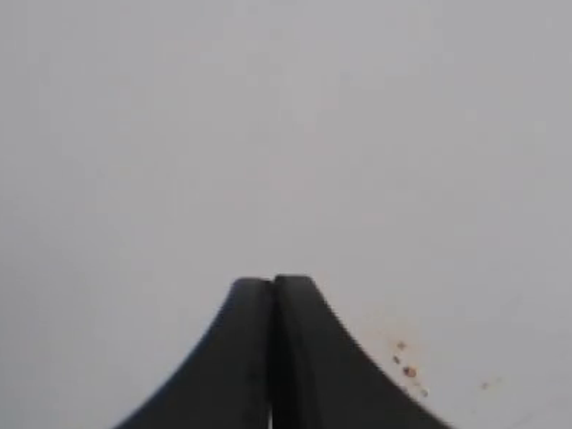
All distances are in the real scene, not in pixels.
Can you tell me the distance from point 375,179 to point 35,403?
0.463 ft

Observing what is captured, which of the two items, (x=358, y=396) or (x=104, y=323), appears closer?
(x=358, y=396)

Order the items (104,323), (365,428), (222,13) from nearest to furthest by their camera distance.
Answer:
(365,428) < (222,13) < (104,323)

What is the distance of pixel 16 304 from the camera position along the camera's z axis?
0.238 m

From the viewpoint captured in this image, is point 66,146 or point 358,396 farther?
point 66,146

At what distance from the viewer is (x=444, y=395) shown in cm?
24.3

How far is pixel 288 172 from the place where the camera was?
22.0cm

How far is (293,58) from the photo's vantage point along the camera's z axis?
0.208 m

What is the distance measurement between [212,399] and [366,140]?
147 millimetres

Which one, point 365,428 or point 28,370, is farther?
point 28,370

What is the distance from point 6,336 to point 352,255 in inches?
4.72

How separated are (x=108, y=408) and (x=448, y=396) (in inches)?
4.56

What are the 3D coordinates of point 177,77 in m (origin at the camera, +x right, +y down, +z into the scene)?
(-0.033, -0.042, 0.211)

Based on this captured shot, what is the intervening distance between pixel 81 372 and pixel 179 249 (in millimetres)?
57

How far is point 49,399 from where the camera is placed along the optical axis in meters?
0.249

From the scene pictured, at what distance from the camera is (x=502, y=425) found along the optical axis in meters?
0.246

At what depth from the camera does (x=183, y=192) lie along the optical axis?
22.3cm

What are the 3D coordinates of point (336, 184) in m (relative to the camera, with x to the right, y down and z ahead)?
(0.016, -0.009, 0.221)

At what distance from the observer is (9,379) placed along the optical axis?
24.7 cm

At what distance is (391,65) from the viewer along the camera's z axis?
20.8cm

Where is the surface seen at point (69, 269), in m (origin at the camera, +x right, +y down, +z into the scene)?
(-0.071, 0.018, 0.234)

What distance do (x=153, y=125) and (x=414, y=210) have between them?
0.279 feet

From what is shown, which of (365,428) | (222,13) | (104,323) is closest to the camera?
(365,428)
